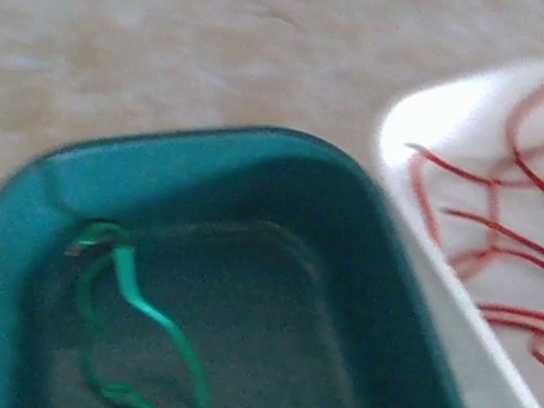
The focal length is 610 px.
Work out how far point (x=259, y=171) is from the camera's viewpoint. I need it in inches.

around 11.0 in

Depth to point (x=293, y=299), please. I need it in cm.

around 28.8 cm

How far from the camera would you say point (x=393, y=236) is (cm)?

around 24.4 cm

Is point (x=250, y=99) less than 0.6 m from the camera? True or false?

true

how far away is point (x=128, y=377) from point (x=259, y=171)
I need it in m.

around 0.108 m

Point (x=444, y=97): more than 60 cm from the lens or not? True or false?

false

